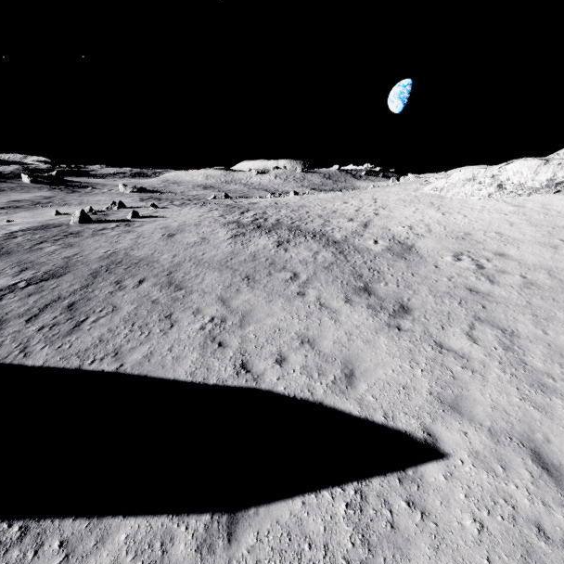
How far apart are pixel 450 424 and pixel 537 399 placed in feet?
7.64

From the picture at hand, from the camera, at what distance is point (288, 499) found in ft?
17.8

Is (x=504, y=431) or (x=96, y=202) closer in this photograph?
(x=504, y=431)

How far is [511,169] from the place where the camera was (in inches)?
827

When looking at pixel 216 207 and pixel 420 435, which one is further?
pixel 216 207

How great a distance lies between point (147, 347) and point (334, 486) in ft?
21.7

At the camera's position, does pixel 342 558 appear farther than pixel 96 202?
No

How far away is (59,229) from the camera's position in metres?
21.4

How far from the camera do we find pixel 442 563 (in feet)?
15.0

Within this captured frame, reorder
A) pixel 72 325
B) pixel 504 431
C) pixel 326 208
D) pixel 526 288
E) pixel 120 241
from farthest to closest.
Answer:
pixel 326 208, pixel 120 241, pixel 526 288, pixel 72 325, pixel 504 431

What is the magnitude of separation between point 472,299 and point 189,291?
36.3 ft

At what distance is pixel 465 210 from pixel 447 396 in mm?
18930

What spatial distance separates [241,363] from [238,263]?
748cm

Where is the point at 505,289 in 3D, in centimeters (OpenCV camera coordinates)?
(845, 29, 1144)

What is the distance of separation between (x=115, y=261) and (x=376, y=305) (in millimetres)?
13179

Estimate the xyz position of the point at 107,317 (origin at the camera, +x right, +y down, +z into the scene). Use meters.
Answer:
(-6.41, 1.30, 10.75)

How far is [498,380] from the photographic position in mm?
7653

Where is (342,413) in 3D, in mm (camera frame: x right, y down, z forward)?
(1421, 3083, 7070)

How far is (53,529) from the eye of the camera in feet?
16.5

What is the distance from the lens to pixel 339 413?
7.07m

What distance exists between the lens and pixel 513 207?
19950 mm

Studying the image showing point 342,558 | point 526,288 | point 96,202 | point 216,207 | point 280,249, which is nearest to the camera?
point 342,558

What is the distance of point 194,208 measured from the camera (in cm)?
3673
